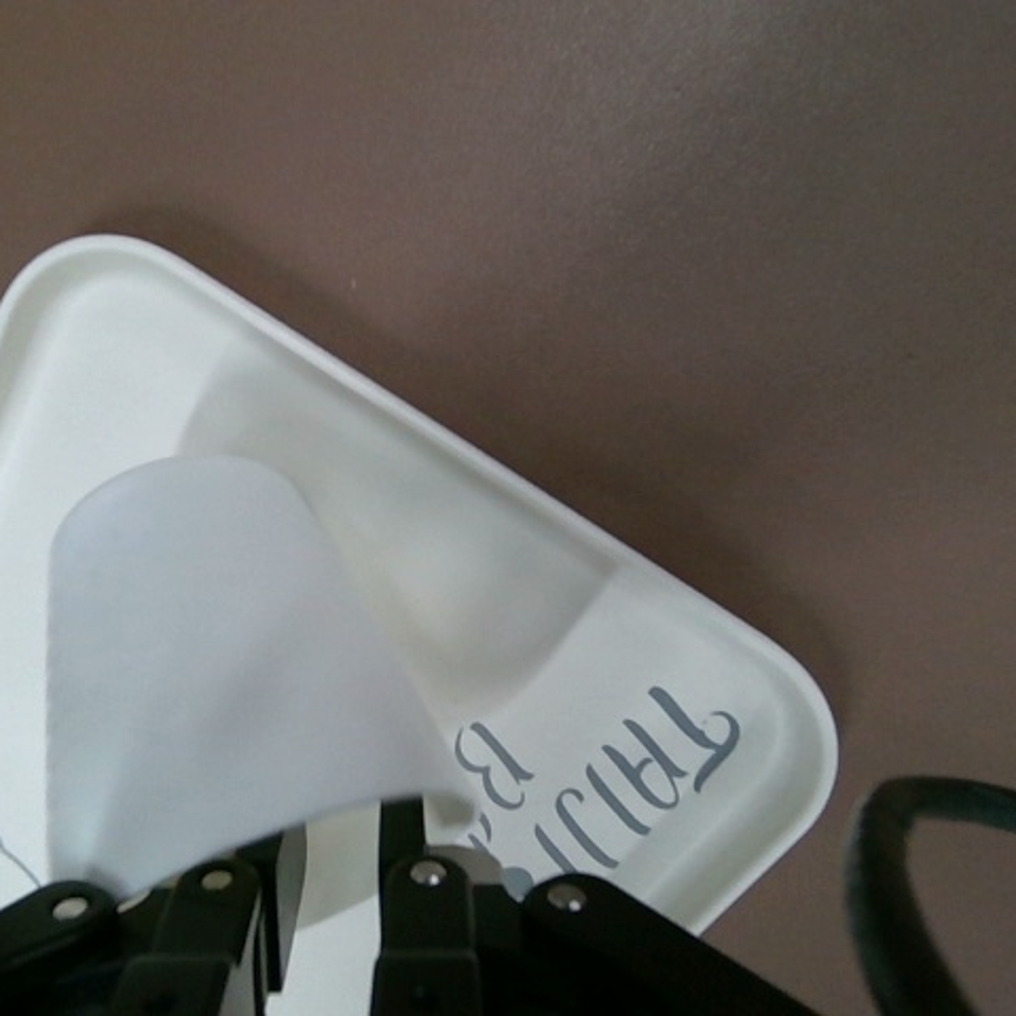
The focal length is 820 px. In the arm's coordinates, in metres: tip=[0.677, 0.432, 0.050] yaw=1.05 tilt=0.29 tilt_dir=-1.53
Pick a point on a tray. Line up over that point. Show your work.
Tray: at (646, 746)
Spot straight below the gripper: (396, 696)
Gap right in the image ≈ 0.061 m
Gap up in the image ≈ -0.005 m
Image right, in the arm's axes = (cos(yaw), sin(yaw)) = (cos(1.05), sin(1.05)) = (0.498, 0.867)
Image up, in the arm's axes = (-sin(yaw), cos(yaw)) = (-0.867, 0.498)
Move = gap right × image right + gap up × image up = 0.061 × (0.498, 0.867) + (-0.005) × (-0.867, 0.498) = (0.035, 0.050) m
Target = tip + move = (0.677, 0.432) + (0.035, 0.050) = (0.712, 0.482) m
Distance to move = √(0.035² + 0.050²) = 0.061 m
Lined up before the move (within 0.02 m)? 0.061 ≥ 0.02, so no
